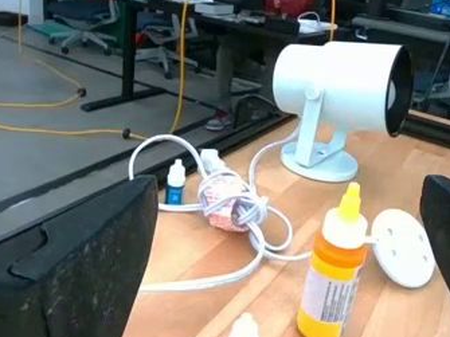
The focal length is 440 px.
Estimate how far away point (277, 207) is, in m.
0.469
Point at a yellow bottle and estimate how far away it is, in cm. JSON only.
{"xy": [340, 249], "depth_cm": 28.1}
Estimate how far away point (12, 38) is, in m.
4.315
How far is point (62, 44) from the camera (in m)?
4.174
